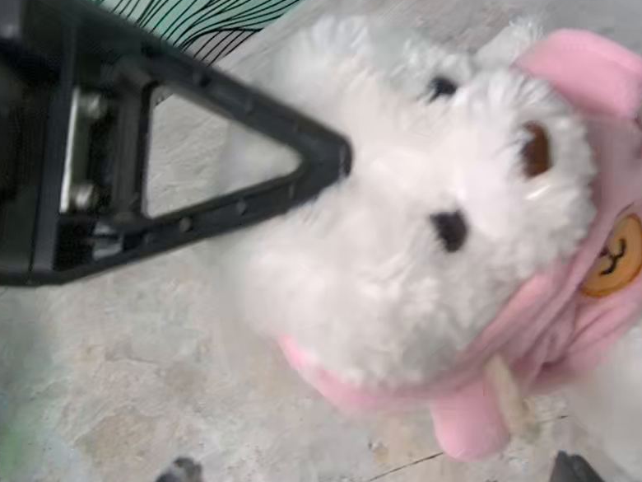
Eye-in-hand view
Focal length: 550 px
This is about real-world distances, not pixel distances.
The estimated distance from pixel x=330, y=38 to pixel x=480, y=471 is 22.8 cm.
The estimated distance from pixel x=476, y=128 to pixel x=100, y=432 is 35.8 cm.
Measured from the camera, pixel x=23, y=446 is 43.3 cm away.
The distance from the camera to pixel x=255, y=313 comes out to 16.1 cm.
